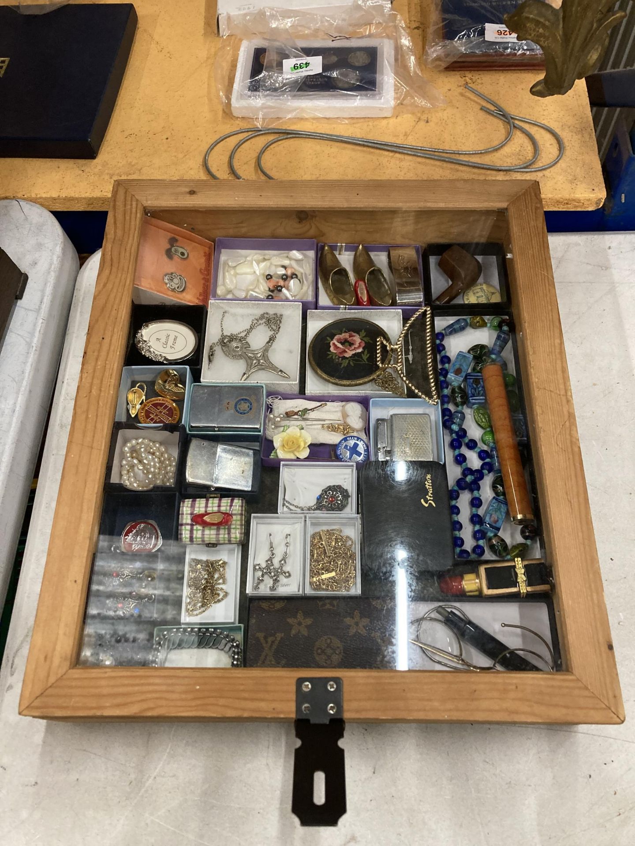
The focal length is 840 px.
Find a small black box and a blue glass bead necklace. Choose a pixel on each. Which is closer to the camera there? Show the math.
Small black box: pixel (405, 518), depth ≈ 61.0 cm
Blue glass bead necklace: pixel (472, 445), depth ≈ 67.3 cm
Comparison: 61.0 < 67.3
Closer to the camera: small black box
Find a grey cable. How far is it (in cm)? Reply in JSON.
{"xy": [404, 148], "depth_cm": 79.2}
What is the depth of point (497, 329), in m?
0.701
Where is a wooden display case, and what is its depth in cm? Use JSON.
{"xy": [545, 434], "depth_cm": 59.4}
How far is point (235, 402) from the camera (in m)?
0.670
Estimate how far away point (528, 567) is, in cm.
58.4
